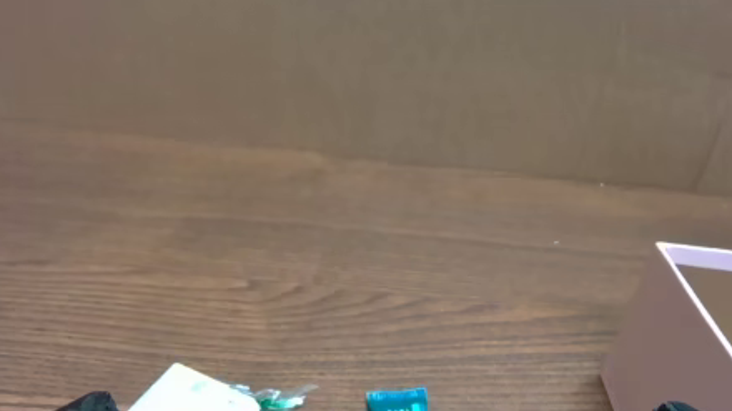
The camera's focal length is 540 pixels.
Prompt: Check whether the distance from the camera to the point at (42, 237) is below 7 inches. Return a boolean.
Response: false

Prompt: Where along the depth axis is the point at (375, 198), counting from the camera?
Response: about 21.2 inches

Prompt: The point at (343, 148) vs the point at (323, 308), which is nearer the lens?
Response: the point at (323, 308)

